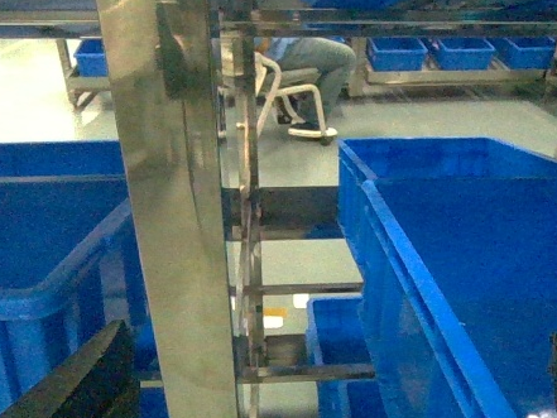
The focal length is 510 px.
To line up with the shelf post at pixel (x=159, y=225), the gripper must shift left.
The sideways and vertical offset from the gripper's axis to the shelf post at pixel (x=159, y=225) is 6.8 cm to the left and 4.0 cm down.
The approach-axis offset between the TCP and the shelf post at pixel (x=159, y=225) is 11.2 cm.
